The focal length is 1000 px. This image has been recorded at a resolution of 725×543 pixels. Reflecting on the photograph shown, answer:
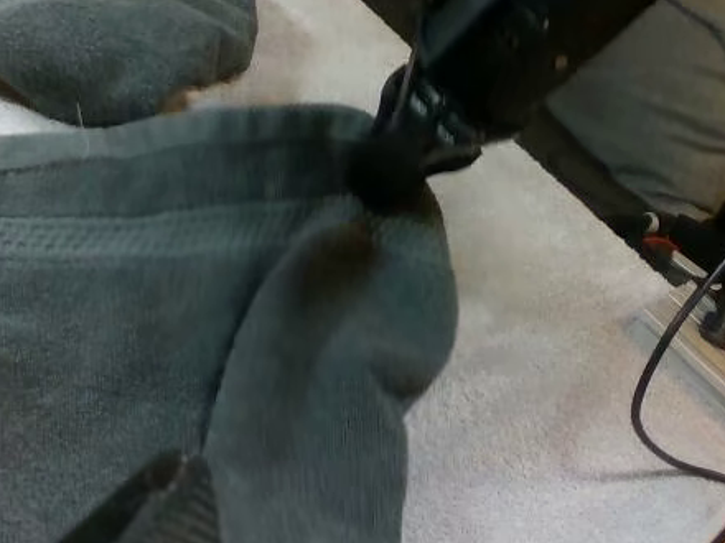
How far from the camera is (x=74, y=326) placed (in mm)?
429

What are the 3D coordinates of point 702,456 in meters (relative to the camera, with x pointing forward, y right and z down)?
(0.500, 0.172, 0.094)

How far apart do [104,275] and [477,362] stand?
18.6 centimetres

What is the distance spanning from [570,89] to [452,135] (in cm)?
96.2

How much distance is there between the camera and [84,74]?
0.550 metres

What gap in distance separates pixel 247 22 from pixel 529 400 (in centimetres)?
32.4

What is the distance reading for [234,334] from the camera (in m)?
0.455

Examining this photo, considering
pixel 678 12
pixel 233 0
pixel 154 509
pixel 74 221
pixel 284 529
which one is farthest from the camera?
pixel 678 12

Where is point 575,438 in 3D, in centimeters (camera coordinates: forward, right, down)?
(48.1, 10.3, 8.1)

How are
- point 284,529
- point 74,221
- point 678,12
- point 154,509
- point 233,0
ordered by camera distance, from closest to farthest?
point 154,509
point 284,529
point 74,221
point 233,0
point 678,12

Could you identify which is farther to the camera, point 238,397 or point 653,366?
point 653,366

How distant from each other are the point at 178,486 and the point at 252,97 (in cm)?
57.9

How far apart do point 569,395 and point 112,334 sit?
0.226 metres

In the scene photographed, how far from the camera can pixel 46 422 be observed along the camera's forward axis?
1.265 ft

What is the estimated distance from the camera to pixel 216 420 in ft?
1.361

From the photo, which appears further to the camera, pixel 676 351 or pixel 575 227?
pixel 575 227

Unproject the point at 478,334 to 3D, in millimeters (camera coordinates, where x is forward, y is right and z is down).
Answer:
(532, 62, 34)

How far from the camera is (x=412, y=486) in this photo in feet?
1.392

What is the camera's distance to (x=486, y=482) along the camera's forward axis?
0.438 meters

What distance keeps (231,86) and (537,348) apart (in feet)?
0.881

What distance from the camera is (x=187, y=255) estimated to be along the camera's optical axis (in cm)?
47.2

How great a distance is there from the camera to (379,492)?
404 mm

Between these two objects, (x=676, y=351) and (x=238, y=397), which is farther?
(x=676, y=351)
